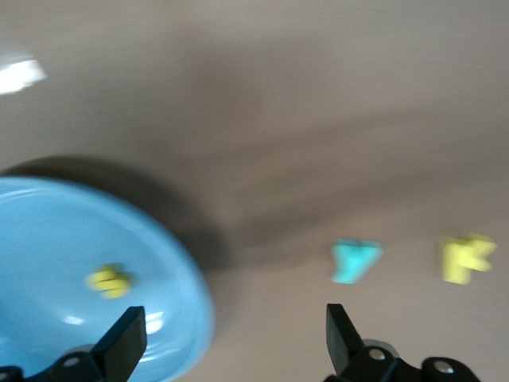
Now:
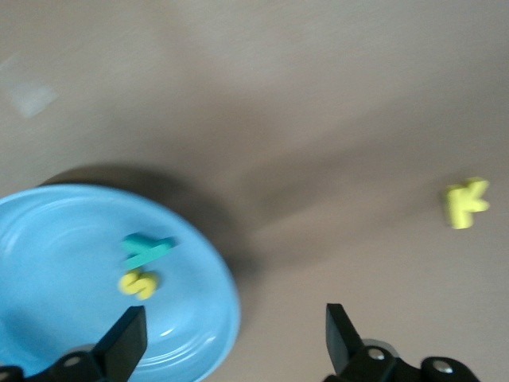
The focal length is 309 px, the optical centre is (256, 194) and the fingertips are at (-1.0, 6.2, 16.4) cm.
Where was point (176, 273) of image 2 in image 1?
[146, 275]
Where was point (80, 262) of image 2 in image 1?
[47, 251]
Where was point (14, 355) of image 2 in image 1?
out of view
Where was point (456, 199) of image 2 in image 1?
[454, 253]
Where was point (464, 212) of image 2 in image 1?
[459, 266]
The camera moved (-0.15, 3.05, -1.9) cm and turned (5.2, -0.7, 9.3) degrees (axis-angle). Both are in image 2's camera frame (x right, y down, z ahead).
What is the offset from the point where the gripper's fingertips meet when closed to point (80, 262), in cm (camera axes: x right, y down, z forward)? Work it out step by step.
Same point in image 1: (47, 251)
Lens distortion: small
Corrected for the turn = (47, 251) rotated by (-5.2, 0.7, -9.3) degrees = (61, 314)
Disparity in y = 314 − 262 = 52 px
Pixels from centre = 314 − 194 = 120 px
Depth = (focal length × move down − pixels from centre × move ahead) ÷ disparity = (309 × 3.05 − 120 × (-1.9)) ÷ 52 = (942.45 − (-228)) ÷ 52 = 1170.45 ÷ 52 = 22.5 cm
Right of the camera ≈ -13.0 cm
Down from the camera ≈ 5.0 cm
Offset = (right, down, depth) − fingertips = (-13.0, 5.0, 22.5) − (-1.0, 6.2, 16.4) = (-12.0, -1.2, 6.1) cm
Between the fingers? no
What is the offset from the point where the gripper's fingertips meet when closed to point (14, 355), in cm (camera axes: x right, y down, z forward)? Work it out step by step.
Same point in image 1: out of view, so can't triangulate
Estimated depth ≈ 23.9 cm
Right of the camera ≈ -18.9 cm
Down from the camera ≈ 12.5 cm
Offset = (right, down, depth) − fingertips = (-18.9, 12.5, 23.9) − (-1.0, 6.2, 16.4) = (-17.9, 6.3, 7.5) cm
Between the fingers? no
